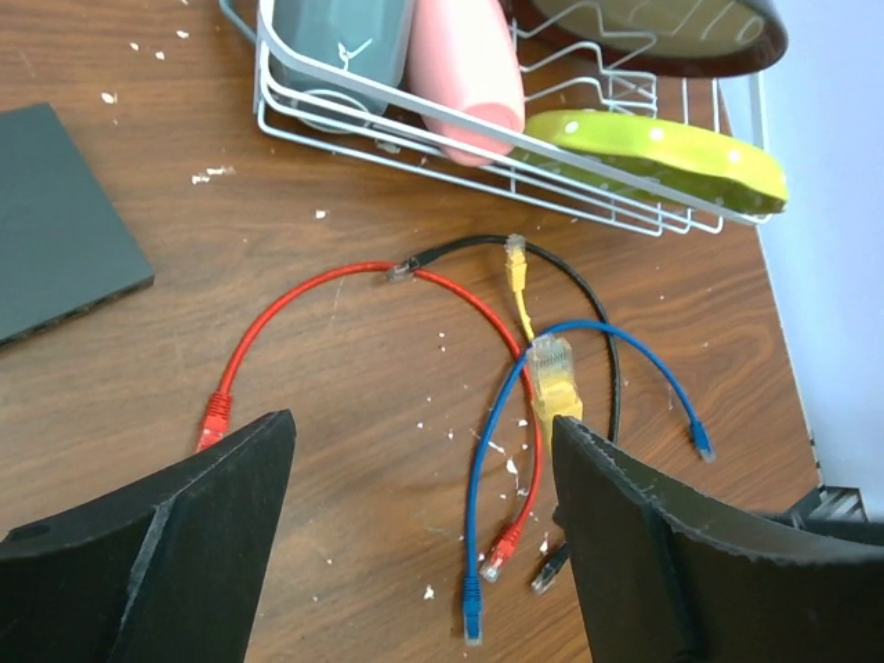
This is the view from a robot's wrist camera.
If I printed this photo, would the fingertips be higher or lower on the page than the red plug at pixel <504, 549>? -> higher
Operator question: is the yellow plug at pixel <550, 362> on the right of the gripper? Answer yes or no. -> yes
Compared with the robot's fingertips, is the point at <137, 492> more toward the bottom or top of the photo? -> bottom
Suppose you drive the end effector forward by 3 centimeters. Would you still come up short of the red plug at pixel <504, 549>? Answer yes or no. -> yes
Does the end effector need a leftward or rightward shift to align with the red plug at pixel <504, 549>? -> right
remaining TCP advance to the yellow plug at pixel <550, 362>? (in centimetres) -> ~1.5 centimeters
